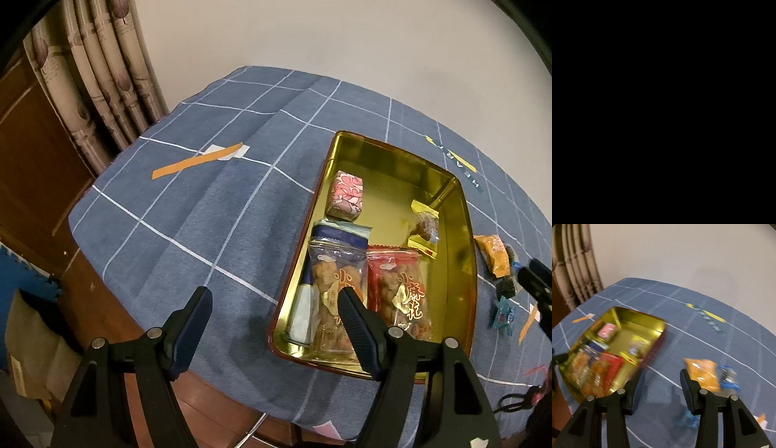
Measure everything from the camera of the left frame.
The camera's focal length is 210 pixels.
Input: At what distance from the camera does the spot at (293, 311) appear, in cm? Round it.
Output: 16 cm
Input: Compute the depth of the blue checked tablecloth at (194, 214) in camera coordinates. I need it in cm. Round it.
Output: 22 cm
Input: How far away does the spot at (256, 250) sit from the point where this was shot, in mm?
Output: 195 mm
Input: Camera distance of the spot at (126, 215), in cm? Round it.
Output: 23 cm
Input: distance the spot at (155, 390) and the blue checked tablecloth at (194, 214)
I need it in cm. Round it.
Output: 19 cm
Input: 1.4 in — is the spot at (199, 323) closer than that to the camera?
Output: no
